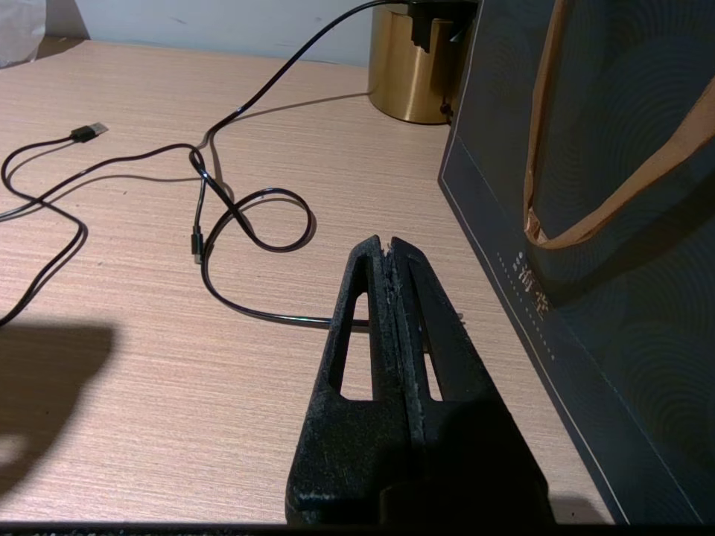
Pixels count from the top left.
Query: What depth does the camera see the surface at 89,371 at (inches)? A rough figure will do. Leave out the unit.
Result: 12
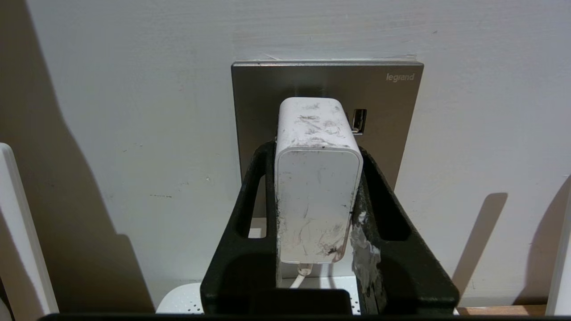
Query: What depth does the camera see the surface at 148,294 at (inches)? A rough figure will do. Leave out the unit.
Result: 8
